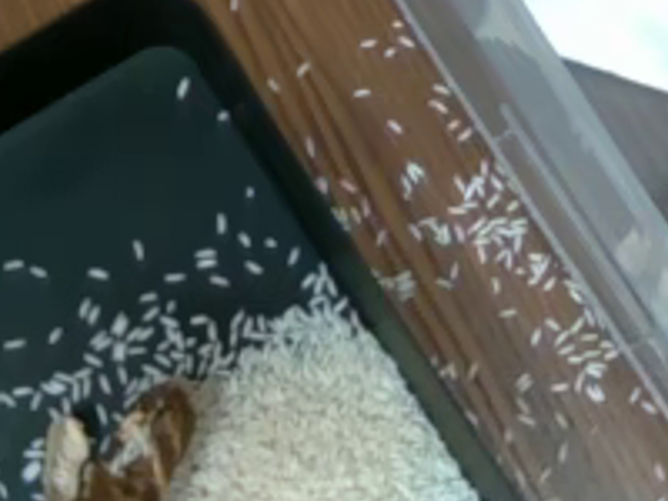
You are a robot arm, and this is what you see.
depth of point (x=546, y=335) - 381 mm
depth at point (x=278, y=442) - 374 mm
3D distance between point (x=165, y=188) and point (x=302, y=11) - 83 mm
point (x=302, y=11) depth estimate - 399 mm
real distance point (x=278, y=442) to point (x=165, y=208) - 89 mm
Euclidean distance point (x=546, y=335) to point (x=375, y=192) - 78 mm
